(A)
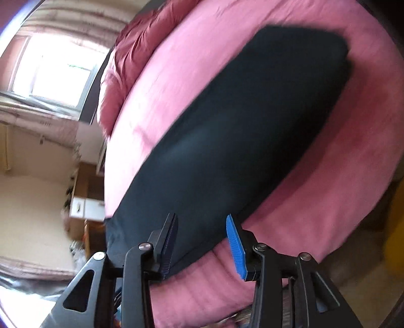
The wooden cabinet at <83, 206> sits 54.5 inches from the camera.
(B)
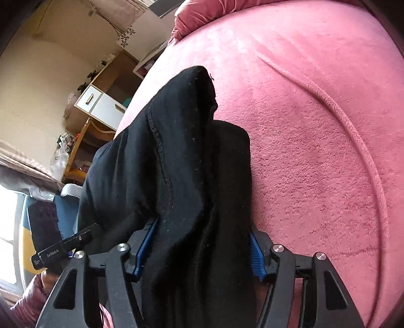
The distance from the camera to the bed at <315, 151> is 3.6 inches.
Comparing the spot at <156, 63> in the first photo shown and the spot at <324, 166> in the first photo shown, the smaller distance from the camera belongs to the spot at <324, 166> in the first photo shown.
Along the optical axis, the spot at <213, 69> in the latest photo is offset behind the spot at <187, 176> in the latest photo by 5.1 inches.
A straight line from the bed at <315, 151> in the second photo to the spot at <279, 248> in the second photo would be 3.0 inches long.
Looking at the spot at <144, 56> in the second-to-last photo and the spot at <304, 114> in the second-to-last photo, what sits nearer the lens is the spot at <304, 114> in the second-to-last photo.
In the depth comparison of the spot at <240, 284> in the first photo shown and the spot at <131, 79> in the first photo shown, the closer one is the spot at <240, 284> in the first photo shown.
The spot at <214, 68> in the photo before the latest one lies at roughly 9.3 inches from the camera.
